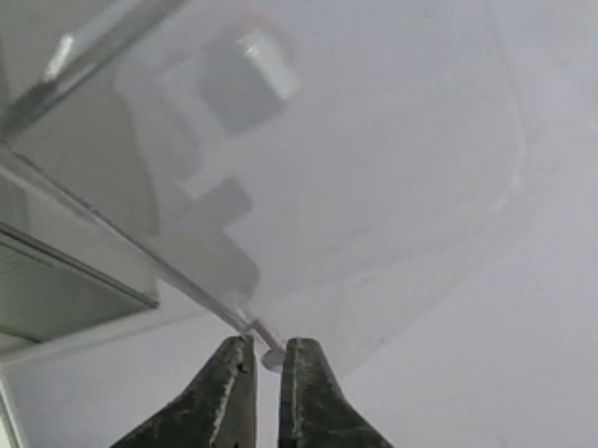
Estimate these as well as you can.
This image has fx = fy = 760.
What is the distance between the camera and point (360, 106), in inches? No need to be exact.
The camera is 10 in from point (360, 106).

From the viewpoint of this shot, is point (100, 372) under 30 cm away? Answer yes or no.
no

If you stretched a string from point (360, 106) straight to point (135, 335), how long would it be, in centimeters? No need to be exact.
Close to 32 cm.

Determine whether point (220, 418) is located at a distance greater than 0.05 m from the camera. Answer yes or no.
yes

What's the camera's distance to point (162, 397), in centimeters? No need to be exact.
Its depth is about 52 cm.

